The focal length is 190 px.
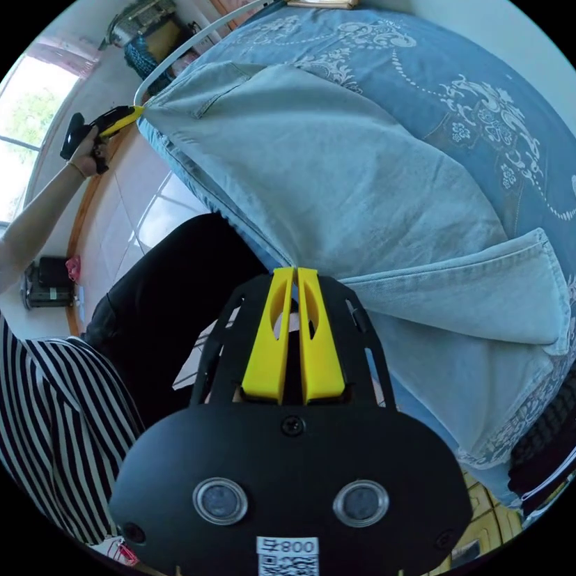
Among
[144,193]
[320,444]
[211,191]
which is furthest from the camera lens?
[144,193]

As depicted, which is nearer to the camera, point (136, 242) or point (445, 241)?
point (445, 241)

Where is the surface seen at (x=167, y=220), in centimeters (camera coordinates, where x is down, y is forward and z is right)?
(-56.5, 143.4, -104.2)

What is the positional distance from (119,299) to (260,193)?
314 mm

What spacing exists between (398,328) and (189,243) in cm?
36.9

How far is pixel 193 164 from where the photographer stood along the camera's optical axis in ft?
1.147

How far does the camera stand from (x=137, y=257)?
1.511 meters

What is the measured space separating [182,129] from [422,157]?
53.2cm

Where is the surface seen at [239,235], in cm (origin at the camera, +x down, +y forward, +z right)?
(-9.3, 33.6, -8.8)

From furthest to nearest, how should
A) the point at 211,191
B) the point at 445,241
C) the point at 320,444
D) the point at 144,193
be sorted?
1. the point at 144,193
2. the point at 211,191
3. the point at 445,241
4. the point at 320,444

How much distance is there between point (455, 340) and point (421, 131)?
35.0cm

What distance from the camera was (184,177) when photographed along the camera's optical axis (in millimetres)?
367

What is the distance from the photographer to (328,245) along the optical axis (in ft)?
0.871

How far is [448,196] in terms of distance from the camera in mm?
211

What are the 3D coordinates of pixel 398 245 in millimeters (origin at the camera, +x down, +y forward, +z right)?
(-57, 240, 153)

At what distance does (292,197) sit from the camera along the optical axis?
0.926 ft

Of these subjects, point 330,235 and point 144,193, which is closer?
point 330,235

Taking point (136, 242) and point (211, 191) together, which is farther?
point (136, 242)

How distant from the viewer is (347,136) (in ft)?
0.813

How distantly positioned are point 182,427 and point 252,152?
1.280ft

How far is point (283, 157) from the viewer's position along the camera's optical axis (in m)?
0.287

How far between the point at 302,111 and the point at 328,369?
405mm

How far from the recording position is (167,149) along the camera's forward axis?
1.234 ft
